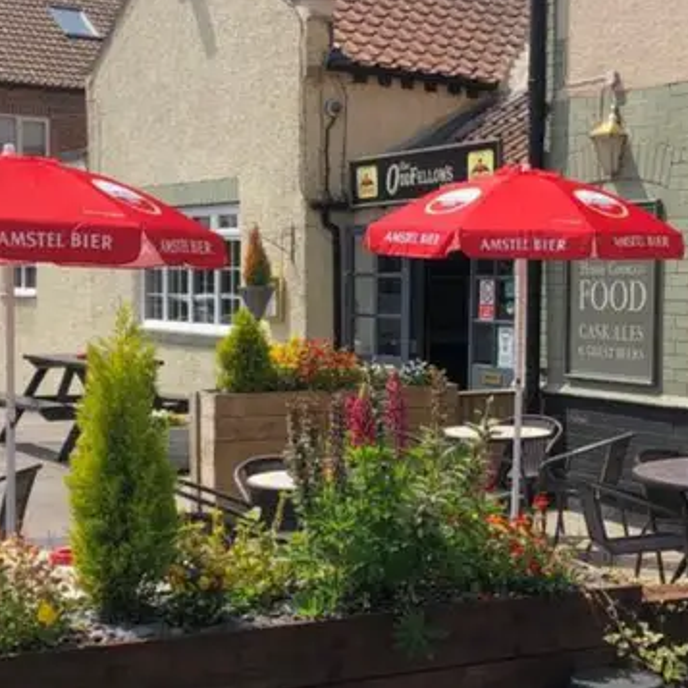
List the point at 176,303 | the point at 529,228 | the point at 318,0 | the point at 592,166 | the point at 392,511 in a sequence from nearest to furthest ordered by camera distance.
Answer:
the point at 392,511 < the point at 529,228 < the point at 592,166 < the point at 318,0 < the point at 176,303

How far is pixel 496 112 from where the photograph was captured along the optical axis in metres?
12.7

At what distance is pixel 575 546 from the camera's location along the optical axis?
4.13 m

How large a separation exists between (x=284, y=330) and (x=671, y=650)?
977 cm

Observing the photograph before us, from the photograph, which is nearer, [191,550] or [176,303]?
[191,550]

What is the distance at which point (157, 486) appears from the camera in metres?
3.64

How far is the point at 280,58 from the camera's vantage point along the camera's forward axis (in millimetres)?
13072

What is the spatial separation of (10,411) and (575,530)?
4.98 m

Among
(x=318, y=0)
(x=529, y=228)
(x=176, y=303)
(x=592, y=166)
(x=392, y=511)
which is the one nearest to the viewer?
(x=392, y=511)

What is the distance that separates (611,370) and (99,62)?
9.93 m

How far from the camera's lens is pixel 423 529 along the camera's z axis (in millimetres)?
3712

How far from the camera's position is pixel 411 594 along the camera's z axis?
3.65 m

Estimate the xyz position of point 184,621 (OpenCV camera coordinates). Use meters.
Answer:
(-0.42, 0.72, 3.56)

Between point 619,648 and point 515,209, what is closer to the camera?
point 619,648

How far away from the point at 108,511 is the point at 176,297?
12242 millimetres

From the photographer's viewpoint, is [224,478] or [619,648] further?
[224,478]

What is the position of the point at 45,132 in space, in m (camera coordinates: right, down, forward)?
(-5.90, -4.21, 25.96)

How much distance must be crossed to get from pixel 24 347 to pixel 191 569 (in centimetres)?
1592

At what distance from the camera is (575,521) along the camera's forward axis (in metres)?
9.99

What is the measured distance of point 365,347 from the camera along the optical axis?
13.0 meters

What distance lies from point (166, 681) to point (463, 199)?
3.84 meters

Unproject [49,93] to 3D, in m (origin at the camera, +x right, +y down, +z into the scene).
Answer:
(-5.82, -4.96, 25.85)

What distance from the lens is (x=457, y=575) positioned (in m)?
3.74
